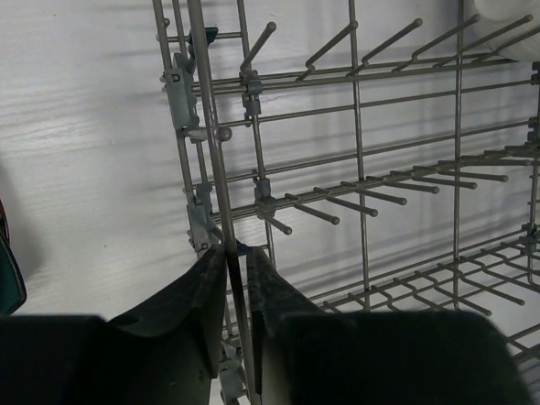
[request] Seen in this image, does the gripper lie left or right of the rack at 451,279?
Options: right | left
[reply] left
[request] Straight-line check: does the teal plate at 10,296 lie within 24cm of the fingertips?
Options: No | Yes
[reply] Yes
[request] to bring the rack at 451,279 to the teal plate at 10,296, closer to camera or farther from camera?
Options: farther | closer
[reply] closer
